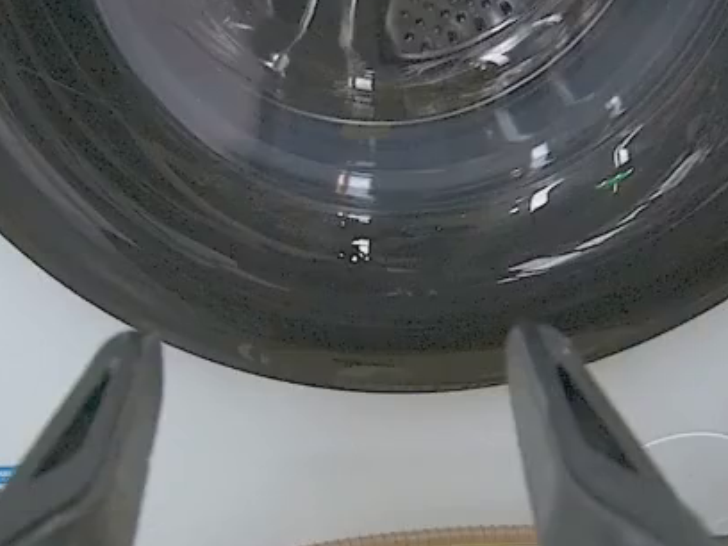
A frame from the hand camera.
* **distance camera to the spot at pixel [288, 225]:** 18.0 inches.
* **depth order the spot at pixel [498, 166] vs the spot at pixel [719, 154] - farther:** The spot at pixel [498, 166].
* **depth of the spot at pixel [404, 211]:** 18.8 inches.
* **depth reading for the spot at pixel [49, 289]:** 19.5 inches.
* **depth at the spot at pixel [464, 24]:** 18.3 inches.
